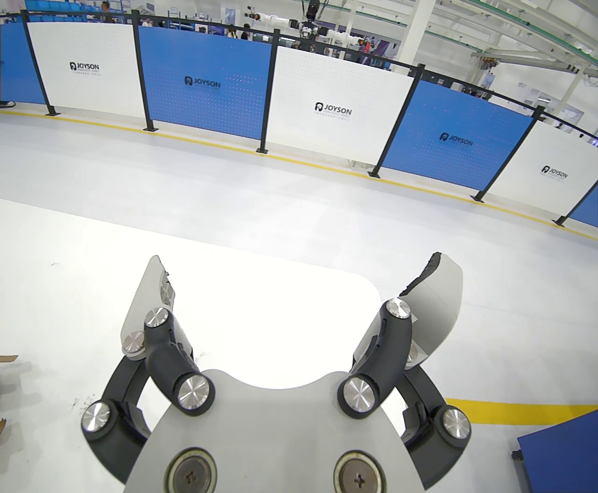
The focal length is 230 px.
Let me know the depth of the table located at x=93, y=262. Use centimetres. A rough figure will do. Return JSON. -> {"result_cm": 40}
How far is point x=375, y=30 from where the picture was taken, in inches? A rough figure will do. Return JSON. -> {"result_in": 140}
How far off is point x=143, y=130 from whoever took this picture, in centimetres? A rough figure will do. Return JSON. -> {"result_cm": 250}
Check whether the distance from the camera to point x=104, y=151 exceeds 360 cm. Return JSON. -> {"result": false}
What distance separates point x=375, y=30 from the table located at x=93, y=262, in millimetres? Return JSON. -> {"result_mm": 5122}
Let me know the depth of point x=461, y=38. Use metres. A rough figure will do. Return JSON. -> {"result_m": 3.54}
